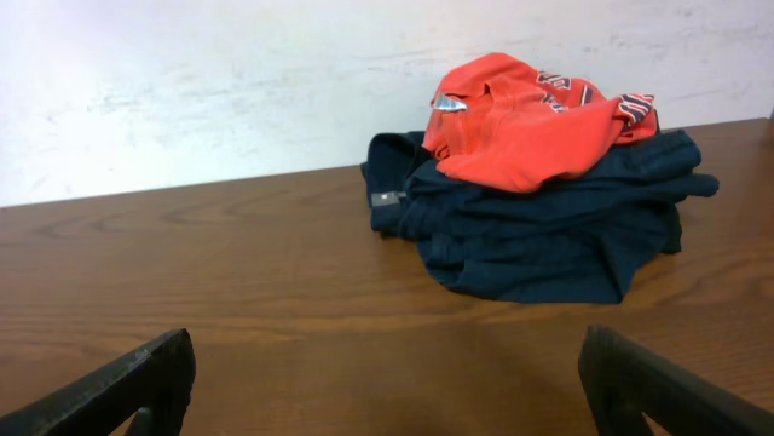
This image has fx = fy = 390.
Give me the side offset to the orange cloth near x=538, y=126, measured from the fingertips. right 13.0 centimeters
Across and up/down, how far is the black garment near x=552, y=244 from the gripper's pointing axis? right 15.0 centimeters / down 9.7 centimeters
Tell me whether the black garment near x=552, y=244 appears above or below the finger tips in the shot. above
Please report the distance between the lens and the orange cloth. 33.1 centimeters
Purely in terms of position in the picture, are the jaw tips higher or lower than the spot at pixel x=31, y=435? higher
